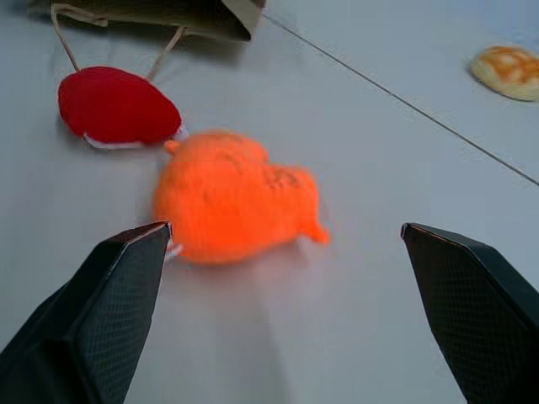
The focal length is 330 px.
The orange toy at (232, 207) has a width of 90 mm.
